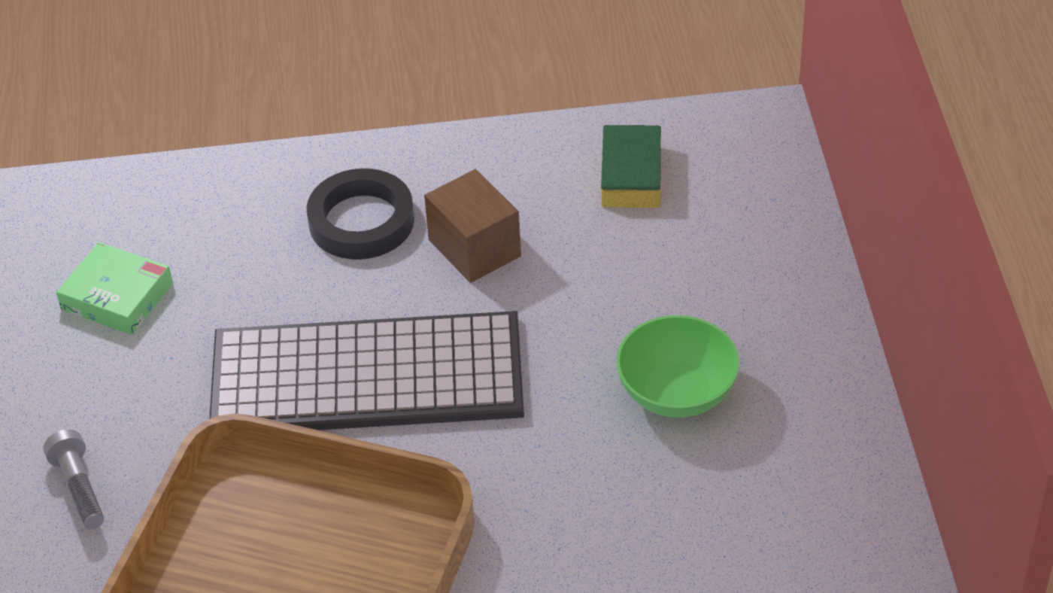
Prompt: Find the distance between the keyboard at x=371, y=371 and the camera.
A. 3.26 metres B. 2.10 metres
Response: B

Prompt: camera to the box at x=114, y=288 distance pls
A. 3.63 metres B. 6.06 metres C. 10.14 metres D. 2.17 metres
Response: D

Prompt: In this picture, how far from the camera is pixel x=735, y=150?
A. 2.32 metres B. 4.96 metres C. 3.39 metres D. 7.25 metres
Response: A

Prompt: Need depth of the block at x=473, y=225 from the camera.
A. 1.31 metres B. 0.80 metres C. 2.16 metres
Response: C

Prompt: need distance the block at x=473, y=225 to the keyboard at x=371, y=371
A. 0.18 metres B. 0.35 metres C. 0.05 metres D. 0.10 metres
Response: A

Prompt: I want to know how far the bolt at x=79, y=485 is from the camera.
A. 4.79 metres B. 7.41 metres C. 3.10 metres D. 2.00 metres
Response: D

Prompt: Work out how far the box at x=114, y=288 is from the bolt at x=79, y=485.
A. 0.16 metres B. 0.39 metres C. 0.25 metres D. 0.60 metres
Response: C

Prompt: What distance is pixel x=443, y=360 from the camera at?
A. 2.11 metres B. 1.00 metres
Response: A

